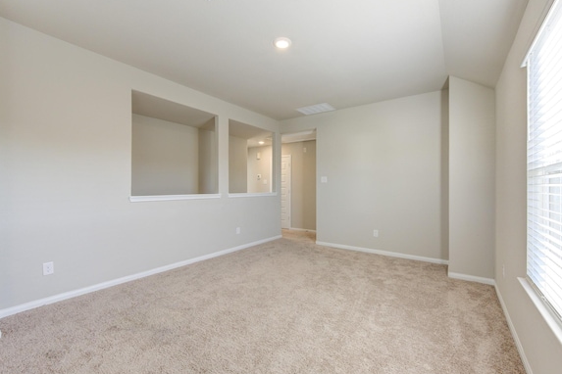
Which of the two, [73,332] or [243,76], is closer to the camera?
[73,332]

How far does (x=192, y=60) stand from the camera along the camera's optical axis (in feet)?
9.29

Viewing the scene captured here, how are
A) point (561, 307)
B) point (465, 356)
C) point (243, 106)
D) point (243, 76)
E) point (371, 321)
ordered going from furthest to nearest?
1. point (243, 106)
2. point (243, 76)
3. point (371, 321)
4. point (465, 356)
5. point (561, 307)

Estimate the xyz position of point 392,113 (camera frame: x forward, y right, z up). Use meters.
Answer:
(4.12, 1.85, 1.23)

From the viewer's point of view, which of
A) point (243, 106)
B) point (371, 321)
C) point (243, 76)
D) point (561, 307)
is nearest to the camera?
point (561, 307)

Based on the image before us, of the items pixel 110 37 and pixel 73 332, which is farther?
pixel 110 37

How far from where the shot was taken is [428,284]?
2.92m

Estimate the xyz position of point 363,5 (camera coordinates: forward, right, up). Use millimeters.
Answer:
(1941, 643, 1419)

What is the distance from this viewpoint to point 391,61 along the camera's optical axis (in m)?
2.81

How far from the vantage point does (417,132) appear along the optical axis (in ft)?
12.9

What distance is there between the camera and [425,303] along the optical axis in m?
2.45

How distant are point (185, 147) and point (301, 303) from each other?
4043 millimetres

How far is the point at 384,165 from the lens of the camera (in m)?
4.21

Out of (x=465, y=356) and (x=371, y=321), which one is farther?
(x=371, y=321)

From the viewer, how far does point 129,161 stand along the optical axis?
3.03 m

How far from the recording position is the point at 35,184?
2.36 meters

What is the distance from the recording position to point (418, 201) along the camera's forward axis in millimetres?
3927

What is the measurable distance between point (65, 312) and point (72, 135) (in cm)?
169

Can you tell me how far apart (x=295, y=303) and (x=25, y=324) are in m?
2.25

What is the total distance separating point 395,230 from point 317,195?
157 cm

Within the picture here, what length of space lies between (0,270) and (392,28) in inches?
158

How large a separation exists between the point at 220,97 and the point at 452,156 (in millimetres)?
3425

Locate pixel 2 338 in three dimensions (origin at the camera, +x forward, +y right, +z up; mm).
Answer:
(1869, -2060, -1120)
